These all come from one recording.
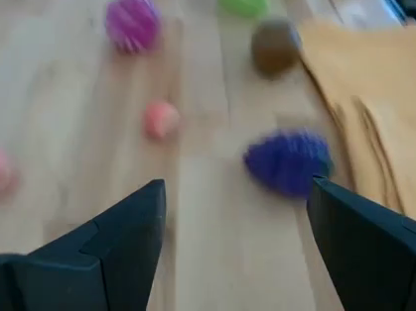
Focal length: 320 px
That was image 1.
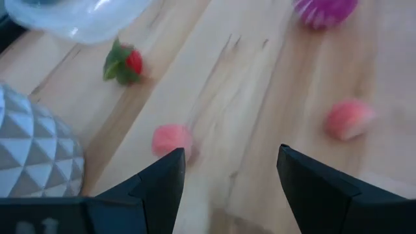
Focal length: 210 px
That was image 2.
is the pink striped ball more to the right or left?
Right

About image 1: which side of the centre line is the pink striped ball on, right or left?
Left

